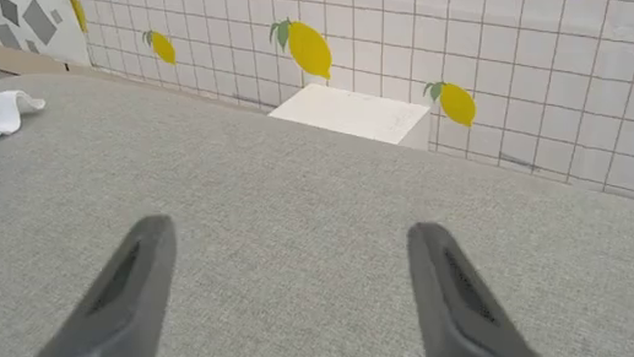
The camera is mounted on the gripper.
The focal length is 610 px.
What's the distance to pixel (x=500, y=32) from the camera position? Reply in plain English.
Pixel (x=500, y=32) sits about 83.9 cm away.
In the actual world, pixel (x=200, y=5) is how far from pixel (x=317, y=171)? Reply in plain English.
Around 77.9 cm.
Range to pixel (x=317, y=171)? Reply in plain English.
39.4 cm from the camera.
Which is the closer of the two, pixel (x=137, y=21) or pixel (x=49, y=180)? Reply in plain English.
The nearer one is pixel (x=49, y=180).
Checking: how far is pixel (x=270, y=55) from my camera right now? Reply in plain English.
Its depth is about 105.7 cm.
